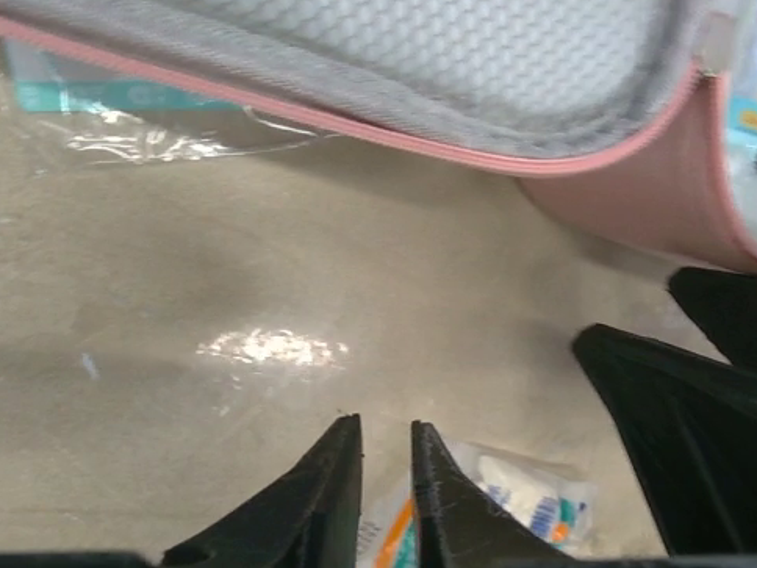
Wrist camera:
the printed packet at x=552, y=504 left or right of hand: Right.
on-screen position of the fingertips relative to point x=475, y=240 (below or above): Below.
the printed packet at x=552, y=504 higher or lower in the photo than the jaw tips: Lower.
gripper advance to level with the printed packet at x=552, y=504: 42 millimetres.
